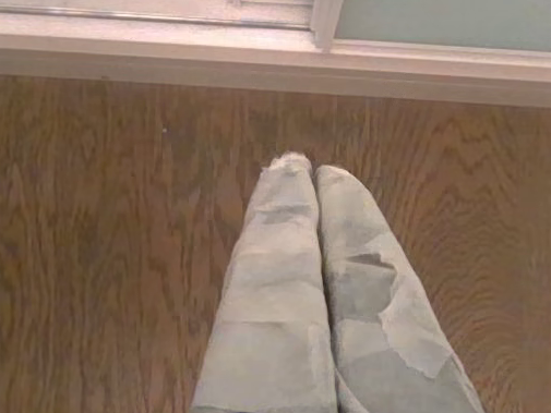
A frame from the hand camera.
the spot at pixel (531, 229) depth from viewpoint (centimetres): 70
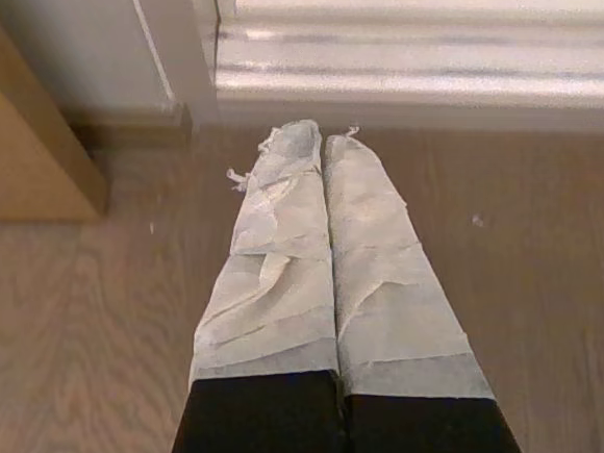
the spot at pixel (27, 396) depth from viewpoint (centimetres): 68
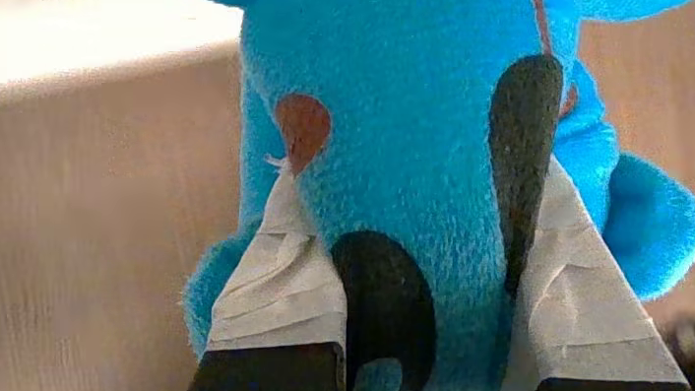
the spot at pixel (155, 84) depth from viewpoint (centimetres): 81
